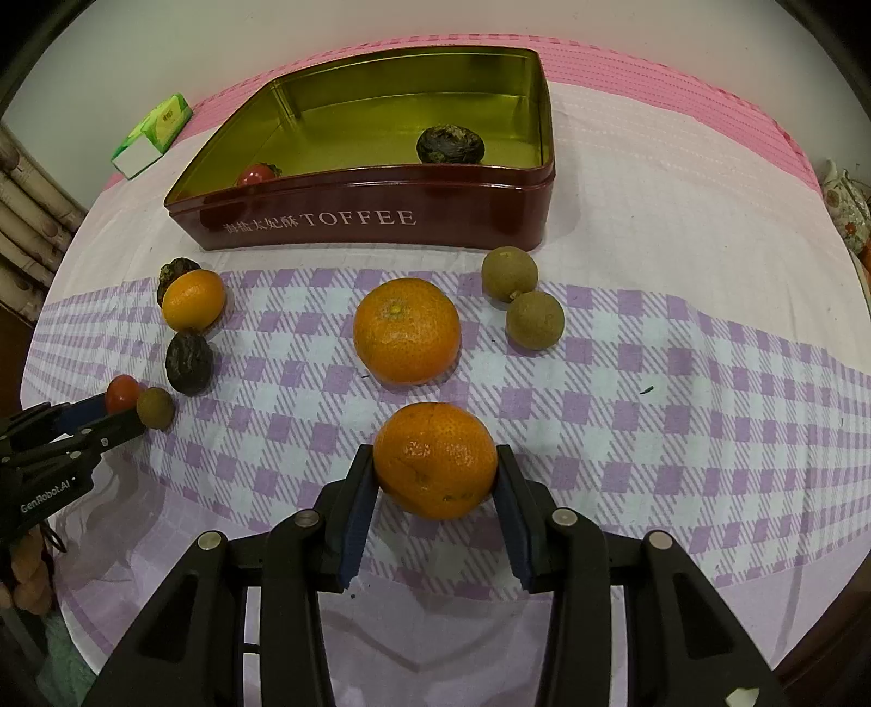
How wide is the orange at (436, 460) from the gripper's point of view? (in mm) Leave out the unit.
40
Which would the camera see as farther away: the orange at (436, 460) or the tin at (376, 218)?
tin
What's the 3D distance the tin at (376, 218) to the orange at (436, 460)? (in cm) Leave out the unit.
11.4
